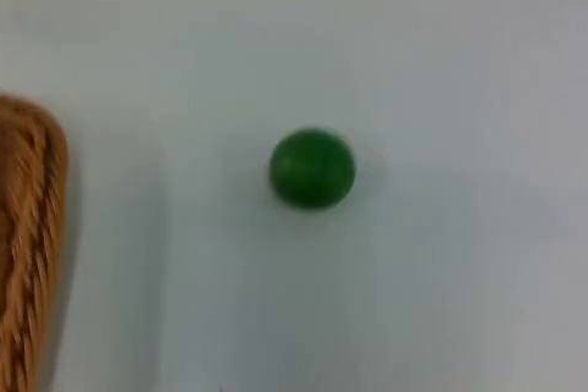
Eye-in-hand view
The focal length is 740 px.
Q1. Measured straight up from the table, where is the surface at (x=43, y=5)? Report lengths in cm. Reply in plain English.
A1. Measured up from the table, the surface at (x=43, y=5) is at 0.0 centimetres.

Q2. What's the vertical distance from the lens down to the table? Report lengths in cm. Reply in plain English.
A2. The camera is 36.8 centimetres above the table.

